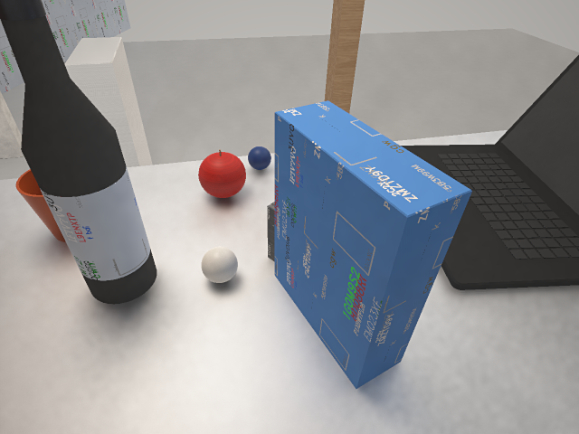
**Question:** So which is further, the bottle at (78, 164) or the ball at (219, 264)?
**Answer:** ball

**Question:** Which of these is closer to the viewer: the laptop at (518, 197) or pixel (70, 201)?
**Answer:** pixel (70, 201)

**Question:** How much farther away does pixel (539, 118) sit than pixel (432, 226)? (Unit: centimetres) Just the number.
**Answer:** 40.3

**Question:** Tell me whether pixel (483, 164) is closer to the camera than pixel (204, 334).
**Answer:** No.

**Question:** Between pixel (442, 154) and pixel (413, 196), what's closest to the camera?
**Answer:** pixel (413, 196)

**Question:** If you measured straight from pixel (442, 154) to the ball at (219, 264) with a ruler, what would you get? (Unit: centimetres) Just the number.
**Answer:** 47.1

